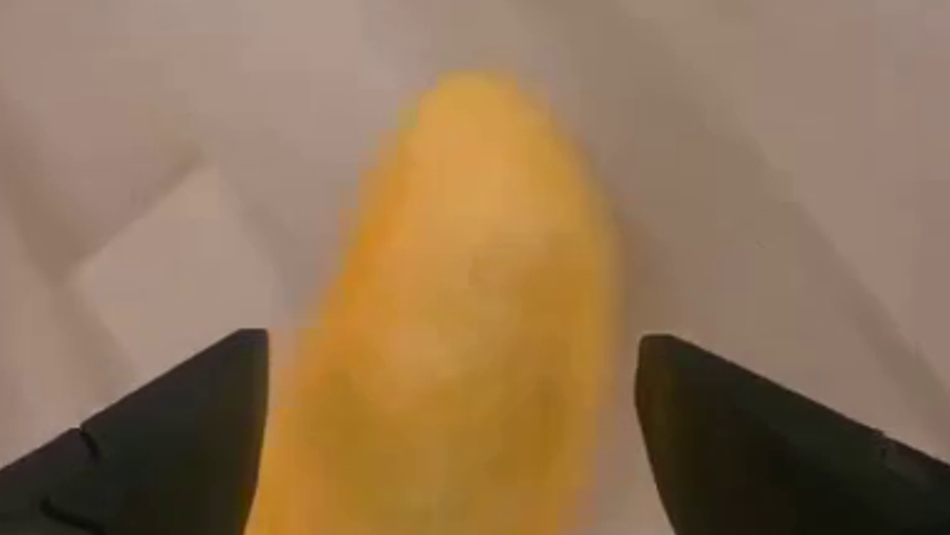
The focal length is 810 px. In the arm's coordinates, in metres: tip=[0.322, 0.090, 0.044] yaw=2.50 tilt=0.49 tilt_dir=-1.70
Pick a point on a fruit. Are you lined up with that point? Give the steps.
Fruit: at (448, 357)
Going straight down, the gripper lands at: (505, 338)
Offset right in the picture ~ -0.010 m
Offset up in the picture ~ -0.004 m
Picture right, in the arm's axes = (cos(yaw), sin(yaw)) = (cos(2.50), sin(2.50)) = (-0.801, 0.598)
Picture up, in the arm's axes = (-sin(yaw), cos(yaw)) = (-0.598, -0.801)
Move = offset right * picture right + offset up * picture up = -0.010 * (-0.801, 0.598) + (-0.004) * (-0.598, -0.801) = (0.010, -0.003) m
Target = tip + move = (0.322, 0.090) + (0.010, -0.003) = (0.332, 0.087) m
Distance to move = sqrt(0.010**2 + (-0.003)**2) = 0.010 m
Lined up (within 0.02 m)? 0.010 < 0.02, so yes
